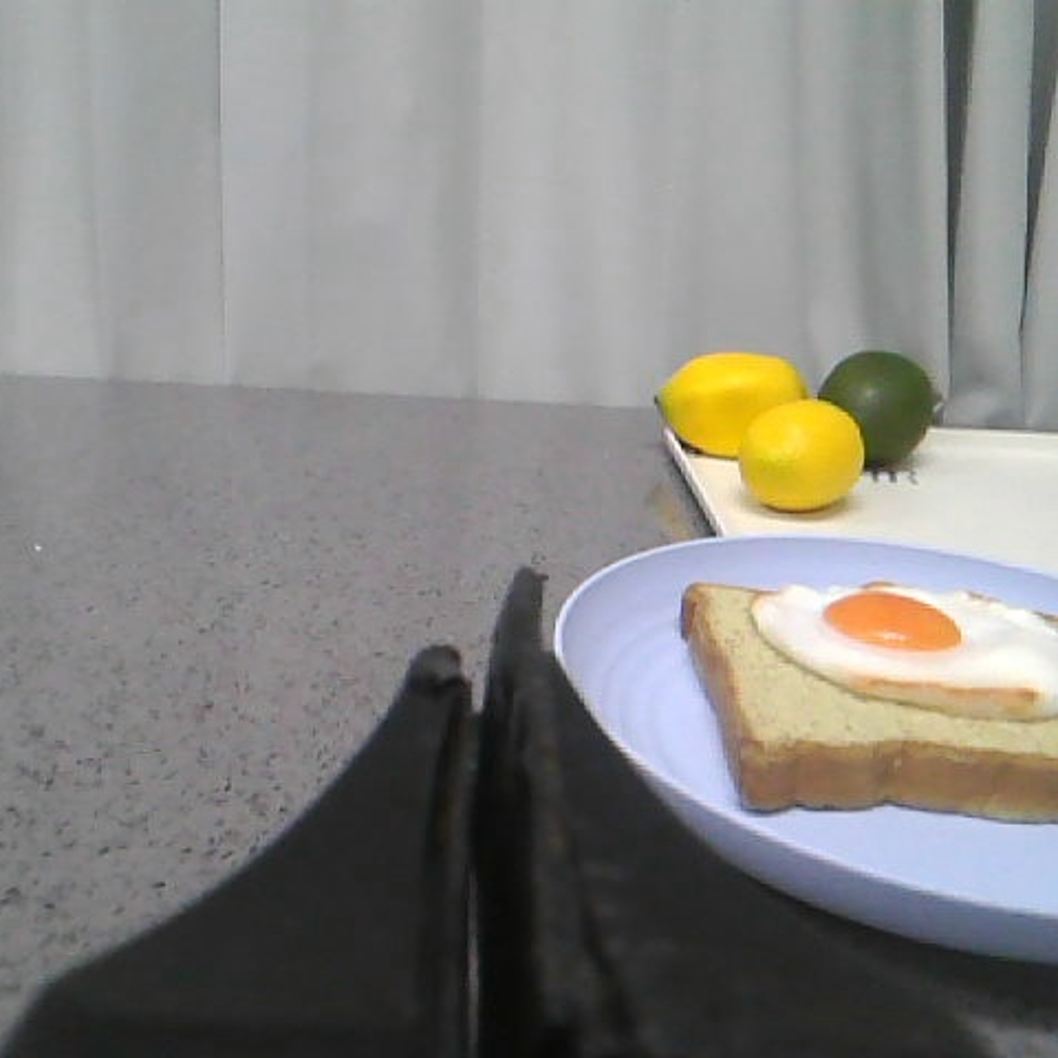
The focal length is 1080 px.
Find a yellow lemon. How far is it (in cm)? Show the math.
Position in the image: (708, 402)
Endpoints: (679, 435), (771, 357)
Apparent size = √((771 − 679)² + (435 − 357)²) = 121 px
Actual size ≈ 7.1 cm
Depth = focal length × actual size / apparent size = 1080 × 7.1 / 121 = 63.4 cm
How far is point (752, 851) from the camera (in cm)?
25.2
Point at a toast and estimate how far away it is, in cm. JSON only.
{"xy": [812, 743], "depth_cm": 29.7}
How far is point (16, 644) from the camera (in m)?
0.39
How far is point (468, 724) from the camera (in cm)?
11.3
